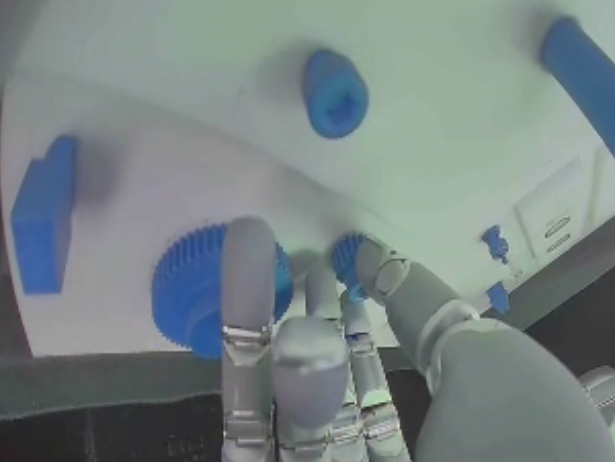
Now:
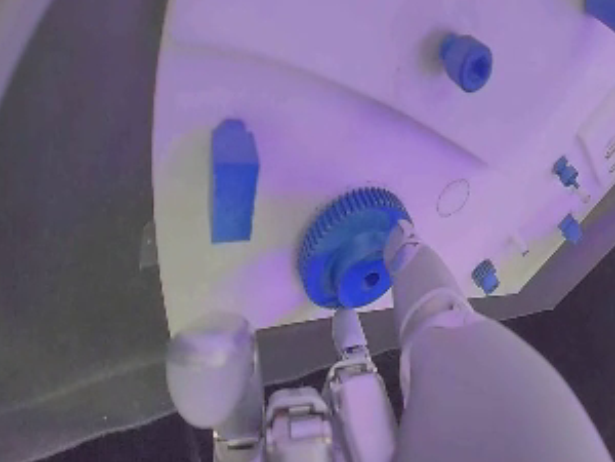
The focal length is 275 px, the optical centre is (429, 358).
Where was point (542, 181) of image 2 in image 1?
[466, 248]
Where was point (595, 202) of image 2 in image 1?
[527, 277]
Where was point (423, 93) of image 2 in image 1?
[282, 126]
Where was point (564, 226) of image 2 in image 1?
[492, 294]
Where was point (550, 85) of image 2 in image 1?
[480, 144]
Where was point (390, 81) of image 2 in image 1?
[231, 107]
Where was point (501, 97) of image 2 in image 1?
[405, 146]
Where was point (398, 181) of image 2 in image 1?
[271, 225]
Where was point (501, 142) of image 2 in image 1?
[405, 201]
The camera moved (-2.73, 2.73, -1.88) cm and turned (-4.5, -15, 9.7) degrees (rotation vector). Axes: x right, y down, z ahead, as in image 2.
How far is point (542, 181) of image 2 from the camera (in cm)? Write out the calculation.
In image 1: (466, 248)
Lens distortion: too large to triangulate
Estimated depth: about 18.6 cm
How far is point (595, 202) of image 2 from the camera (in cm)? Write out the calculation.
In image 1: (527, 277)
Lens distortion: too large to triangulate
Estimated depth: about 28.2 cm
